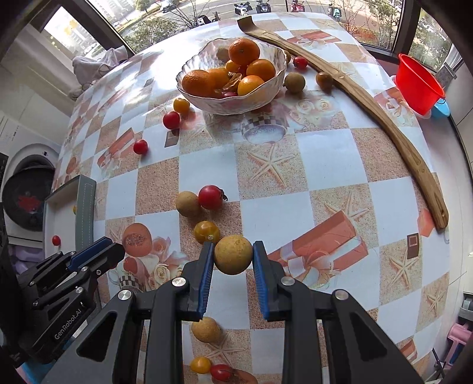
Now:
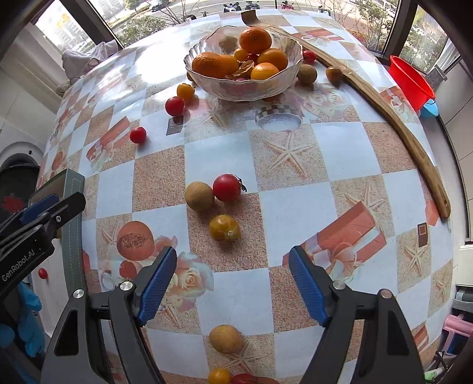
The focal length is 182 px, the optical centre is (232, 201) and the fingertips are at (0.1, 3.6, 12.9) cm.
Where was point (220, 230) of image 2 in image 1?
[202, 234]
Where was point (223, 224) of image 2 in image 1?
[204, 229]
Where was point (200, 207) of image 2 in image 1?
[187, 213]
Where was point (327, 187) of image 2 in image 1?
[306, 196]
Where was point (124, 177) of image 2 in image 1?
[129, 185]
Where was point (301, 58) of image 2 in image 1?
[284, 68]
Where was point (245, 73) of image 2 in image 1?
[232, 87]
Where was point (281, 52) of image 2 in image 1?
[269, 62]
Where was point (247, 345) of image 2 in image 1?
[226, 338]
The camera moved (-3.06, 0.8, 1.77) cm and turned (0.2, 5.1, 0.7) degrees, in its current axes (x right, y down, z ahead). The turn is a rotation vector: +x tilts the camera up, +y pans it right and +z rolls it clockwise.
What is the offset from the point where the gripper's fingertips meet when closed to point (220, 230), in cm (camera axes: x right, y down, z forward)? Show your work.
Same point in image 1: (202, 234)
Lens distortion: small
With the camera's turn undone = (202, 234) rotated by (-0.2, -5.1, -0.7) degrees = (185, 236)
Disparity in x = 185 - 220 = -35 px
Pixels from centre = 185 - 232 = -47 px
Depth = (focal length * move right - pixels from centre * move ahead) / disparity = (182 * (-3.06) - (-47) * 1.77) / (-35) = (-556.92 - (-83.19)) / (-35) = -473.73 / (-35) = 13.5 cm
Right of the camera = (x - centre x) * depth / focal length = (220 - 232) * 13.5 / 182 = -0.9 cm
Down from the camera = (y - centre y) * depth / focal length = (230 - 201) * 13.5 / 182 = 2.2 cm
Offset = (right, down, depth) - fingertips = (-0.9, 2.2, 13.5) - (0.1, 3.6, 12.9) = (-1.0, -1.4, 0.6) cm
Between the fingers? maybe
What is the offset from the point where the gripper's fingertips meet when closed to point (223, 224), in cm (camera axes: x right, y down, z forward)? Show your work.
Same point in image 1: (204, 229)
Lens distortion: small
With the camera's turn undone = (204, 229) rotated by (-0.2, -5.1, -0.7) degrees = (187, 231)
Disparity in x = 187 - 223 = -36 px
Pixels from centre = 187 - 232 = -45 px
Depth = (focal length * move right - pixels from centre * move ahead) / disparity = (182 * (-3.06) - (-45) * 1.77) / (-36) = (-556.92 - (-79.65)) / (-36) = -477.27 / (-36) = 13.3 cm
Right of the camera = (x - centre x) * depth / focal length = (223 - 232) * 13.3 / 182 = -0.7 cm
Down from the camera = (y - centre y) * depth / focal length = (224 - 201) * 13.3 / 182 = 1.7 cm
Offset = (right, down, depth) - fingertips = (-0.7, 1.7, 13.3) - (0.1, 3.6, 12.9) = (-0.8, -1.9, 0.4) cm
Between the fingers? no
